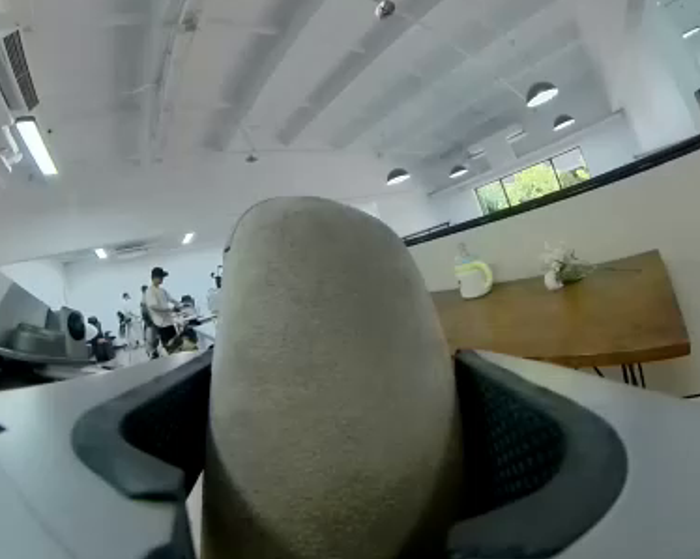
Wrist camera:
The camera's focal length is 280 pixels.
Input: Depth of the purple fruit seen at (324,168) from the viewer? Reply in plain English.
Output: I don't see the purple fruit anywhere in the frame.
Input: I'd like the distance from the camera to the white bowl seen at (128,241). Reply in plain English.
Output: This photo doesn't show any white bowl.
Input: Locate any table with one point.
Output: (588,320)
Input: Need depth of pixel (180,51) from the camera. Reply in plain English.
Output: Around 182 cm.
